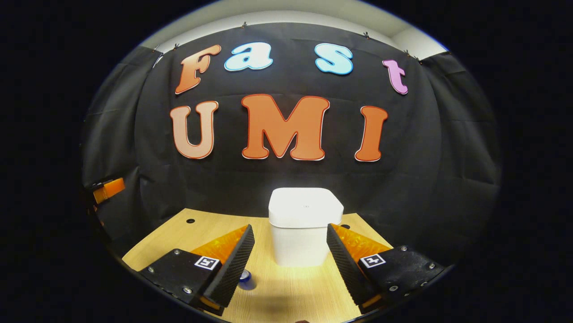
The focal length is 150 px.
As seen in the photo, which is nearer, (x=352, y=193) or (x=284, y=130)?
(x=284, y=130)

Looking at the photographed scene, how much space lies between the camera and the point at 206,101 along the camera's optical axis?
51.6 cm

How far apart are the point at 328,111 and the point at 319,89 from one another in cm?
11.4

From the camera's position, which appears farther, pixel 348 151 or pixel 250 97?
pixel 348 151

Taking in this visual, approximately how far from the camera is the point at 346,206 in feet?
2.42

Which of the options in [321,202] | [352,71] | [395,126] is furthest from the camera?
[395,126]

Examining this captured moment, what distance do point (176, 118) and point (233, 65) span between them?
0.41 meters

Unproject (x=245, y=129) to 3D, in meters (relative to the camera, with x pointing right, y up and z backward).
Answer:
(-0.177, 0.170, -0.574)

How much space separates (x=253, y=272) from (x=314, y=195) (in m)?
0.38

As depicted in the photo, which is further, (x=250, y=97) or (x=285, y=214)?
(x=250, y=97)

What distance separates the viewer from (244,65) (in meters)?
0.48

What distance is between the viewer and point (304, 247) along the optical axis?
1.143 feet

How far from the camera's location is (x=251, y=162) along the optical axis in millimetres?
630

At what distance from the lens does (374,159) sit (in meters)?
0.63

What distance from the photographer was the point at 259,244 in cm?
53.1

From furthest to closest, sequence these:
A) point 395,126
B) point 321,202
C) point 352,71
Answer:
point 395,126 > point 352,71 > point 321,202

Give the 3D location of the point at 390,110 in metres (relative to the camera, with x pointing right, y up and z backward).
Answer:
(0.523, 0.317, -0.542)

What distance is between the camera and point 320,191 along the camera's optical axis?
0.51 m

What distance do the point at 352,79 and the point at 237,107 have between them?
0.54 meters

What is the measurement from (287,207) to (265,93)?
19.54 inches

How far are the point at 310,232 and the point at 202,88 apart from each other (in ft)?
2.53

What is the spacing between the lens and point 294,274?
0.35 m

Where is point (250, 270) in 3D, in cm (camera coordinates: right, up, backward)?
(-12.8, -41.7, -36.3)
